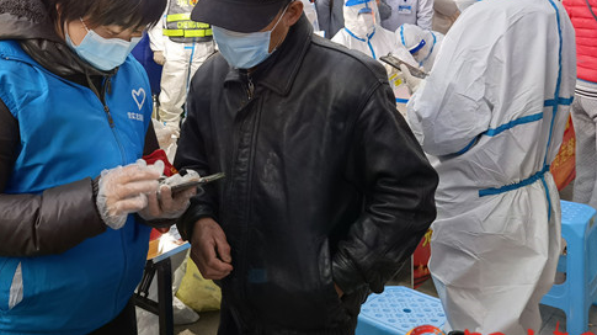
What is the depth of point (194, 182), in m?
1.145
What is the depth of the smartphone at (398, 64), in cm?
211.6
